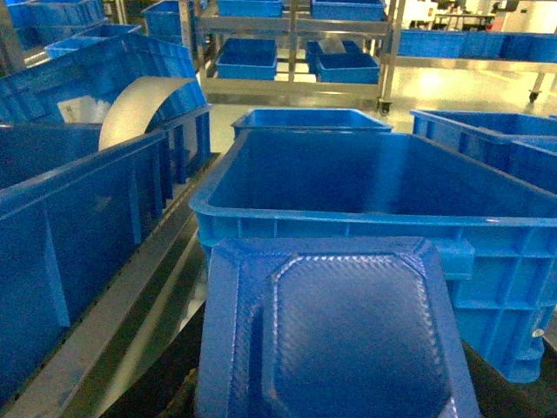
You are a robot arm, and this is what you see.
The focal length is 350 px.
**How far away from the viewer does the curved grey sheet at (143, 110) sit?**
Approx. 55.9 centimetres

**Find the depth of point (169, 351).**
Approx. 6.9 centimetres

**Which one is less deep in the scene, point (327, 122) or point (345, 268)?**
Point (345, 268)

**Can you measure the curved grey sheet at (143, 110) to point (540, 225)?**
Approx. 54.3 centimetres

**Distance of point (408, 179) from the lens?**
Approx. 63.4 centimetres

